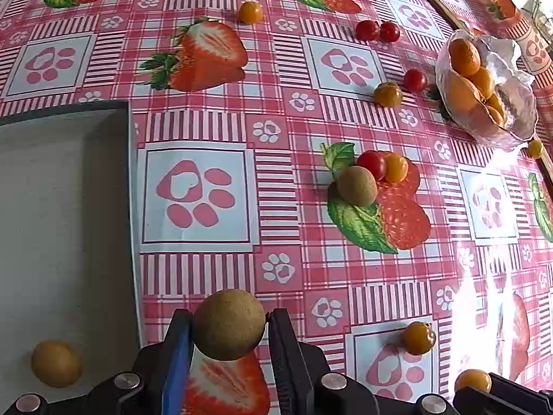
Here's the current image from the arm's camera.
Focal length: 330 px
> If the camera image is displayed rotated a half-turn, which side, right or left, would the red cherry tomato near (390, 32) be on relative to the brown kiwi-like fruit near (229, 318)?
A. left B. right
A. left
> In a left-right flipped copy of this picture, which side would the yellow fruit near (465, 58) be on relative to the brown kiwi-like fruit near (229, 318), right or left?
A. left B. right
A. left
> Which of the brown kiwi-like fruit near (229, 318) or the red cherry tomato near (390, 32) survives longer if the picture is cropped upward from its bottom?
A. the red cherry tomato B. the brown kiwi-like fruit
A. the red cherry tomato
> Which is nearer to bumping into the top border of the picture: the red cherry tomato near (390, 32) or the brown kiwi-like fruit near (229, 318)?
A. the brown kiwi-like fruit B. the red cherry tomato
B. the red cherry tomato
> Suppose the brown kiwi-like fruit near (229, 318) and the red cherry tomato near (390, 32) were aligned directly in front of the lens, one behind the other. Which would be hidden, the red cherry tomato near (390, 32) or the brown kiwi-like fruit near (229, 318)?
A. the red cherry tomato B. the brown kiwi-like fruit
A. the red cherry tomato
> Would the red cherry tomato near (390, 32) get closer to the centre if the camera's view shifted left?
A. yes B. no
B. no
